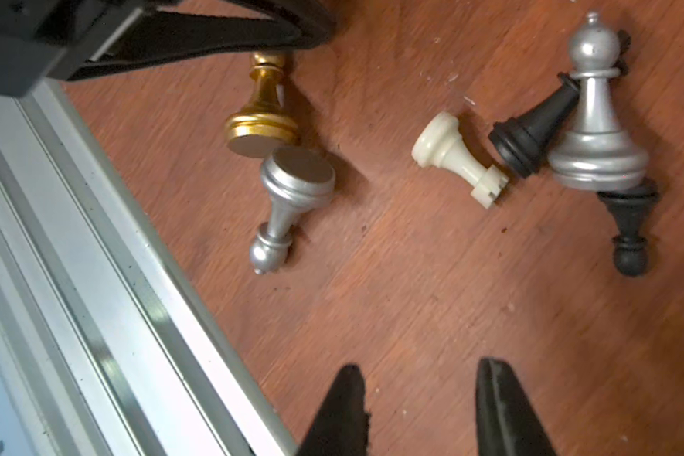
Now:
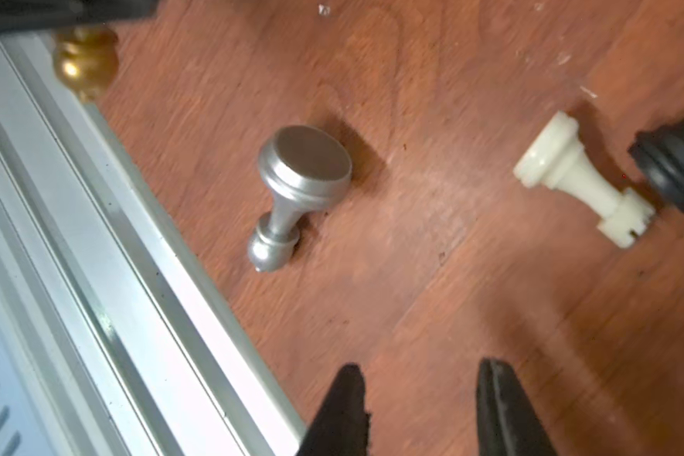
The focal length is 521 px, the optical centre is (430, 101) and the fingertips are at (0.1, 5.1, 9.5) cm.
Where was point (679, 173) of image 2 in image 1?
[517, 149]
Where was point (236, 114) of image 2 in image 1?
[206, 126]
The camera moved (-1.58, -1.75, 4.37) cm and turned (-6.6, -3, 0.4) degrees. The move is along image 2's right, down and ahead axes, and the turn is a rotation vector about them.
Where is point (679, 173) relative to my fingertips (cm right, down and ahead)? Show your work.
Match in image 1: (517, 149)
Lens distortion: small
Corrected for the turn = (517, 149) rotated by (6.6, 3, -0.4) degrees = (545, 88)
Shift in x = 545 - 679 = -134 px
Pixels from centre = 545 - 430 = 115 px
Depth = (focal length * move right - pixels from centre * move ahead) / shift = (521 * (-1.58) - 115 * 4.37) / (-134) = (-823.18 - 502.55) / (-134) = -1325.73 / (-134) = 9.9 cm
Right of the camera = (x - centre x) * depth / focal length = (679 - 430) * 9.9 / 521 = 4.7 cm
Down from the camera = (y - centre y) * depth / focal length = (173 - 101) * 9.9 / 521 = 1.4 cm
From the fingertips = (right, down, depth) - fingertips = (4.7, 1.4, 9.9) - (0.1, 5.1, 9.5) = (4.6, -3.7, 0.4) cm
Between the fingers? no
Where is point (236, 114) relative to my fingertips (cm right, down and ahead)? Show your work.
Match in image 1: (206, 126)
Lens distortion: small
Corrected for the turn = (206, 126) rotated by (6.6, 3, -0.4) degrees = (237, 67)
Shift in y = 67 - 114 = -47 px
Pixels from centre = 67 - 101 = -34 px
Depth = (focal length * move down - pixels from centre * move ahead) / shift = (521 * (-1.75) - (-34) * 4.37) / (-47) = (-911.75 - (-148.58)) / (-47) = -763.17 / (-47) = 16.2 cm
Right of the camera = (x - centre x) * depth / focal length = (236 - 430) * 16.2 / 521 = -6.0 cm
Down from the camera = (y - centre y) * depth / focal length = (114 - 101) * 16.2 / 521 = 0.4 cm
From the fingertips = (right, down, depth) - fingertips = (-6.0, 0.4, 16.2) - (0.1, 5.1, 9.5) = (-6.1, -4.7, 6.7) cm
Between the fingers? no
